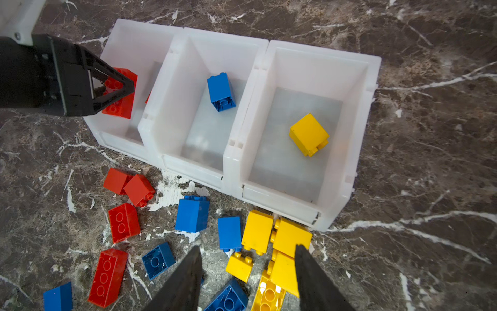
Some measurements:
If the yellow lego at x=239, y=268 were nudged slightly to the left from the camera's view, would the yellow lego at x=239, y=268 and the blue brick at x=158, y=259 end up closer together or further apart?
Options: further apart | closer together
closer together

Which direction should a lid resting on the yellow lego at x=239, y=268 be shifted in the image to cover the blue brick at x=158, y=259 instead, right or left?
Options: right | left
left

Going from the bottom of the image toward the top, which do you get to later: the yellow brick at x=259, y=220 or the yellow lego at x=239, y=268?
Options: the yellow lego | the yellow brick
the yellow brick

